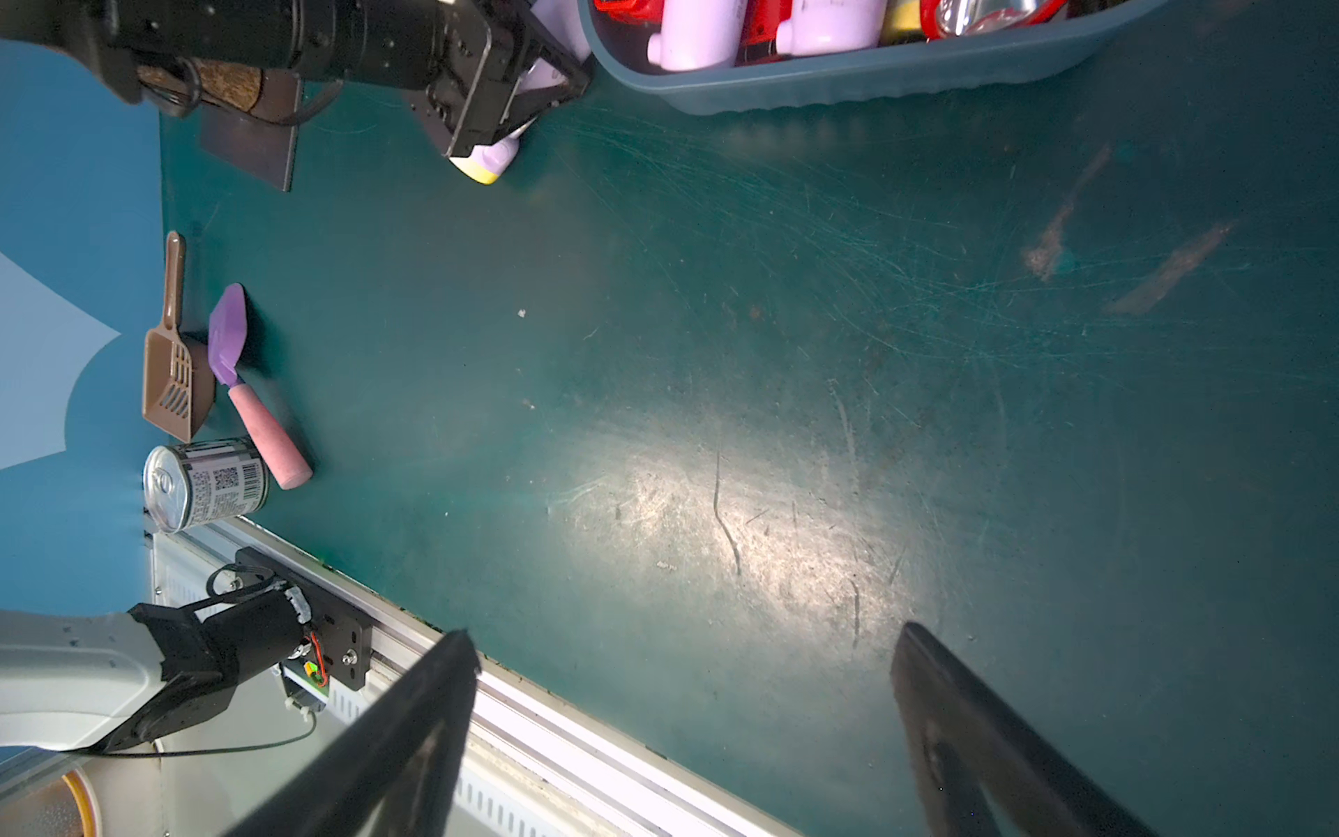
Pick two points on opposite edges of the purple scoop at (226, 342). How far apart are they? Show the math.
True size ≈ 9.2 cm
Edge pixels: (224, 382), (230, 285)
Size in pixels = √((230 - 224)² + (382 - 285)²) = 97 px
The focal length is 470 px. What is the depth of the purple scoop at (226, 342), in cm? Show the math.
Depth = focal length × true size / size in pixels = 470 × 9.2 / 97 = 44.6 cm
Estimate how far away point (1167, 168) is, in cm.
19.8
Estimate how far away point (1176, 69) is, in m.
0.194
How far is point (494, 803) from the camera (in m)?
0.386
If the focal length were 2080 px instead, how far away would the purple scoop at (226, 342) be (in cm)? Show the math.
Depth = focal length × true size / size in pixels = 2080 × 9.2 / 97 = 197.3 cm
